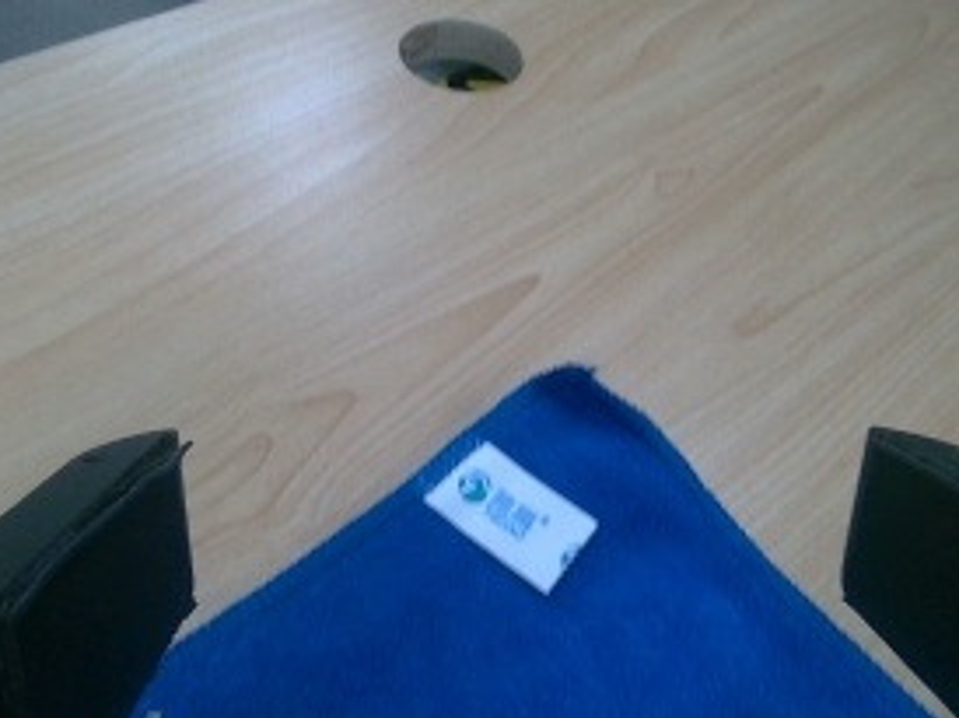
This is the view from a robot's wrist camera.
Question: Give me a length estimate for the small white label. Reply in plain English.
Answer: I make the small white label about 36mm.

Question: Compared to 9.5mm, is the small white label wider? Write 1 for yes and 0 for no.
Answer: 1

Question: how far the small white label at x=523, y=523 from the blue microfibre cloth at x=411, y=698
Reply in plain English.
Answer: I get 49mm.

